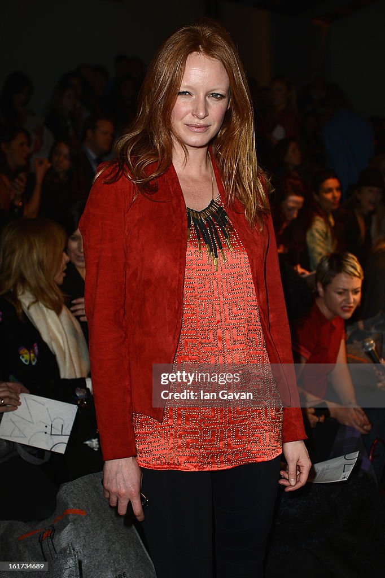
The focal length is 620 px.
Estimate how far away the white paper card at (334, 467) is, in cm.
189.0
